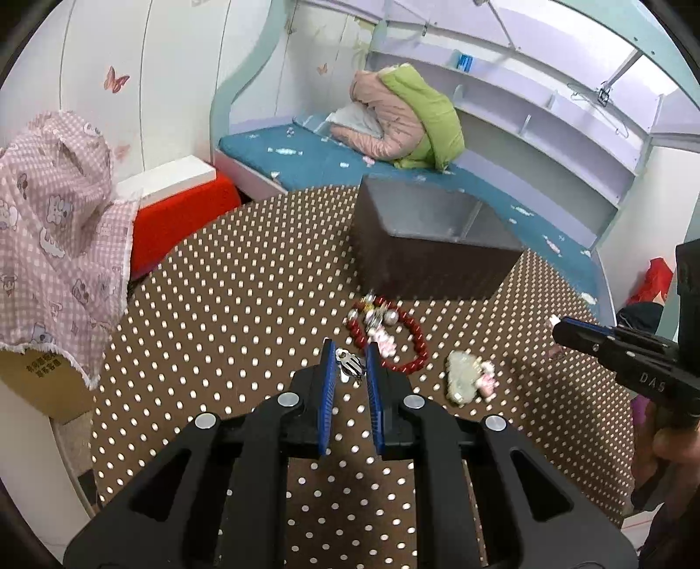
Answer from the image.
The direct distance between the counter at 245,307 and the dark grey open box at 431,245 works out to 146 millimeters.
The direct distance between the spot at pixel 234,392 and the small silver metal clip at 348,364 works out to 78 millimeters.
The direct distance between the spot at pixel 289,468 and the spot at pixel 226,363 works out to 78 millimeters.
